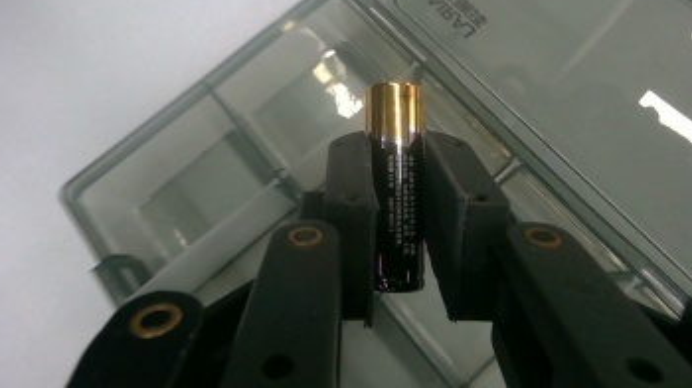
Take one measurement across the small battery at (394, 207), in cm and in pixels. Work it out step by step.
True size ≈ 4.8 cm
Edge pixels: (394, 84), (394, 291)
Apparent size = 291 − 84 = 207 px
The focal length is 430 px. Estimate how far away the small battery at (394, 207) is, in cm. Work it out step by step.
Depth = focal length × true size / apparent size = 430 × 4.8 / 207 = 10.0 cm
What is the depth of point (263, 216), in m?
0.163
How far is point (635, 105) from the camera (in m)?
0.183
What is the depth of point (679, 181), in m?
0.172
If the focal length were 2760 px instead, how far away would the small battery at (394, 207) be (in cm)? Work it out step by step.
Depth = focal length × true size / apparent size = 2760 × 4.8 / 207 = 64.0 cm
